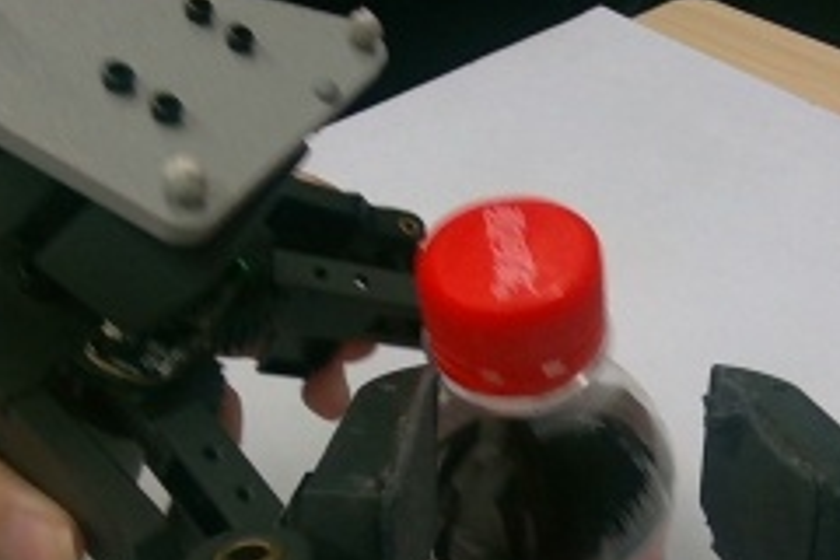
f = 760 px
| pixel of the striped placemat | Not in the image |
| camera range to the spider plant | Not in the image |
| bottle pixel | (547, 470) |
